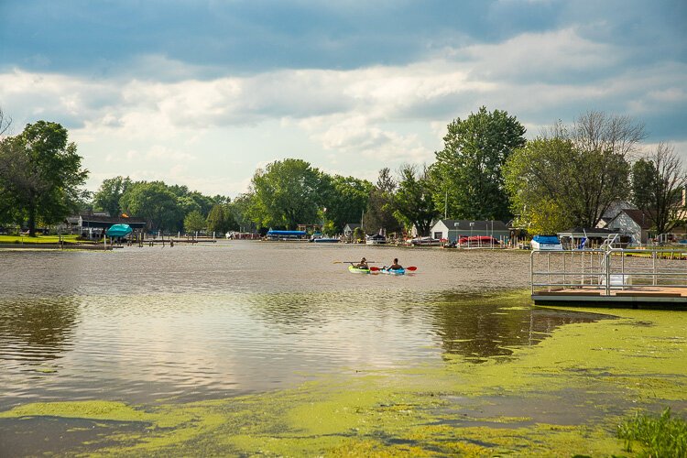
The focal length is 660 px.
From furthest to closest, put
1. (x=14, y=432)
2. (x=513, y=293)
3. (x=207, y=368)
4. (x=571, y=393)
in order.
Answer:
(x=513, y=293), (x=207, y=368), (x=571, y=393), (x=14, y=432)

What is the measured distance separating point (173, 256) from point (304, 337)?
210 ft

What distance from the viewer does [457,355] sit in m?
15.6

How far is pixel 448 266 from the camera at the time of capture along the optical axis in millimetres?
60344

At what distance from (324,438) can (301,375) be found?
4298 mm

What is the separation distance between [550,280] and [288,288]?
1541 cm

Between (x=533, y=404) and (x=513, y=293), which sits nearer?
(x=533, y=404)

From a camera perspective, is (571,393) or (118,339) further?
(118,339)

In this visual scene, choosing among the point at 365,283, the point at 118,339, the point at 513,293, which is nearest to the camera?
the point at 118,339

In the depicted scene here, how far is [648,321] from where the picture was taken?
21.8 metres

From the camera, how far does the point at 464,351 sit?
16.3 metres

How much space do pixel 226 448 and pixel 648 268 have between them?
4992 centimetres

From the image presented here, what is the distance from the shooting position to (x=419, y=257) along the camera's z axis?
262 feet

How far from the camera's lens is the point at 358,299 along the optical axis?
30062 mm

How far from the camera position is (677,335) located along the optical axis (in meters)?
18.3

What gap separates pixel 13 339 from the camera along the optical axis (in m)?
17.8

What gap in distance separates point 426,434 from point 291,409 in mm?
2451

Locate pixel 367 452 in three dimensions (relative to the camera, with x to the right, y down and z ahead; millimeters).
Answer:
(311, 2873, 8500)

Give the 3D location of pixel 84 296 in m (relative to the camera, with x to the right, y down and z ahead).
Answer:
(-11.84, 3.08, 30.31)

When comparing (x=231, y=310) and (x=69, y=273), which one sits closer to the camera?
(x=231, y=310)

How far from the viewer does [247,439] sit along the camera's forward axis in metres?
9.12

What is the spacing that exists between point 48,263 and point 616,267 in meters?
47.4

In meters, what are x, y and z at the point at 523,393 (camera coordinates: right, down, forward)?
(3.17, 2.90, 11.67)
